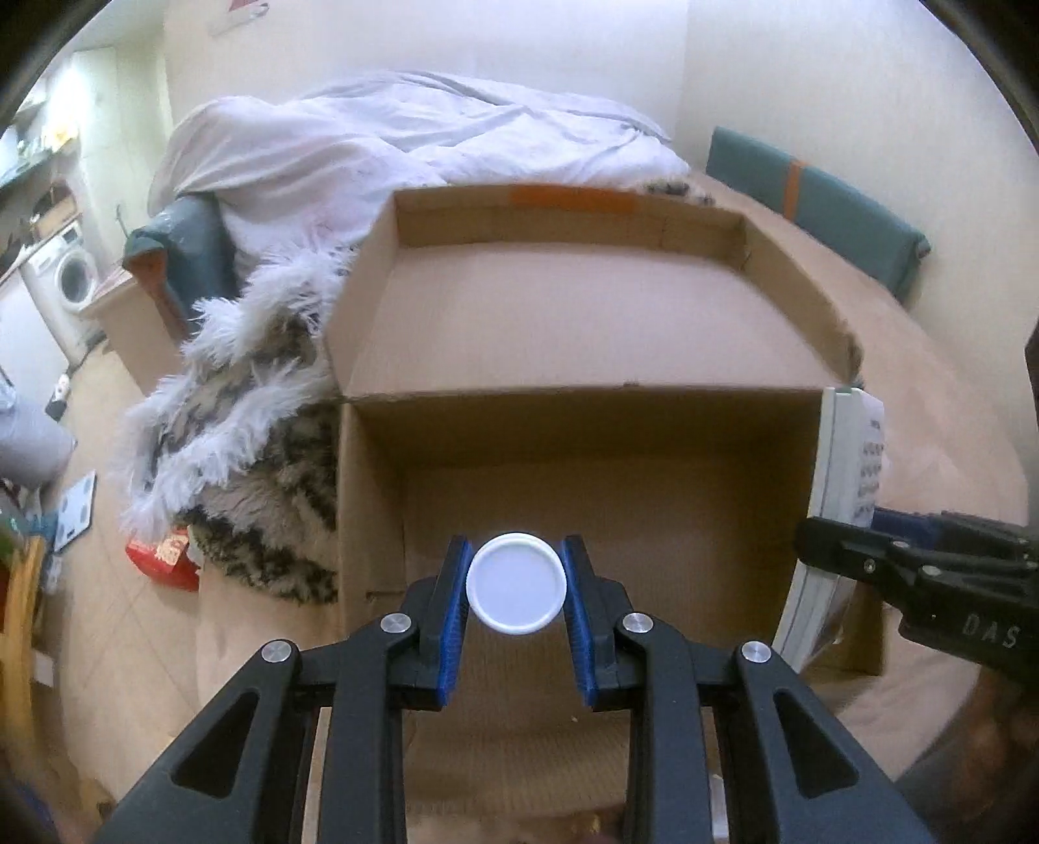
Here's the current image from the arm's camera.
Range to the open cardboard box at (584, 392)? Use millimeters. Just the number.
169
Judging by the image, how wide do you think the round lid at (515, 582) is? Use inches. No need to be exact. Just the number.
1
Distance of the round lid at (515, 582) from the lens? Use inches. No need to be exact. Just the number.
4
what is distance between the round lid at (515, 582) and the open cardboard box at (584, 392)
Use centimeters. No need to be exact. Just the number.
10
